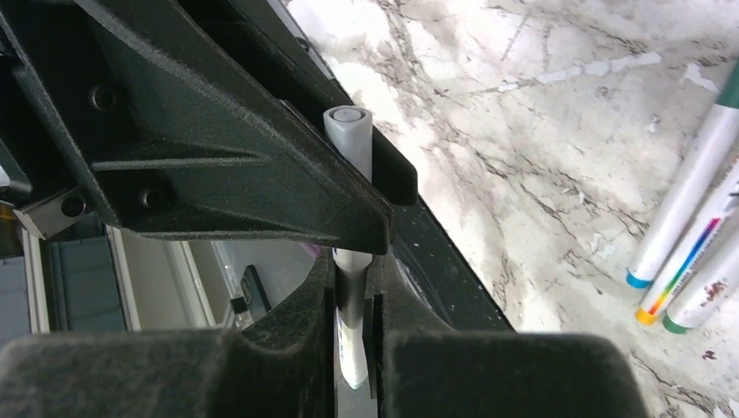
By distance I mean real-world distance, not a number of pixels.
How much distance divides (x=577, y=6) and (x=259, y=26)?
7.30 inches

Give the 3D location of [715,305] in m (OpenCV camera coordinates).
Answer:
(0.158, 0.044, 0.174)

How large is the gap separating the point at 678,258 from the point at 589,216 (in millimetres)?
48

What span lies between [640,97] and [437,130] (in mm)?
138

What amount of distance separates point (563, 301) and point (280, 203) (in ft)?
0.67

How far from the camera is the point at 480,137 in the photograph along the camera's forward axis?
0.888 ft

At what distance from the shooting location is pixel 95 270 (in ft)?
6.12

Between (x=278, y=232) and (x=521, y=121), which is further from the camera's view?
(x=521, y=121)

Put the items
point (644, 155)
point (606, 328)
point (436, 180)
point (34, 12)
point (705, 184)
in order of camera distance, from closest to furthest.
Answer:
point (34, 12) → point (705, 184) → point (644, 155) → point (606, 328) → point (436, 180)

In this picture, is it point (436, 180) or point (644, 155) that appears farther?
point (436, 180)

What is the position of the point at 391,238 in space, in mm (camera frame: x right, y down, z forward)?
(6, 8, 102)

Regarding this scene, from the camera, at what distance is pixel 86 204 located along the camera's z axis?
11.6cm

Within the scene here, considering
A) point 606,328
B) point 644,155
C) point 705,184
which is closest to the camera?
point 705,184

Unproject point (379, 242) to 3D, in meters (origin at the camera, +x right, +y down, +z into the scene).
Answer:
(0.003, 0.008, 0.099)

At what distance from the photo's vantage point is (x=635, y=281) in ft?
0.64

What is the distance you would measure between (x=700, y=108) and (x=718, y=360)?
0.12m

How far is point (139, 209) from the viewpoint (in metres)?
0.12

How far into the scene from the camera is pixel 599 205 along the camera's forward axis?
214 millimetres

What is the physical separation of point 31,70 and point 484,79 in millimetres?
236

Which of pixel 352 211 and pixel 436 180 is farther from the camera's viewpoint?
pixel 436 180

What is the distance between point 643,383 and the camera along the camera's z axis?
20.9 cm

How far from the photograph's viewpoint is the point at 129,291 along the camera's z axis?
1.83m

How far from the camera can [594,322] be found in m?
0.23
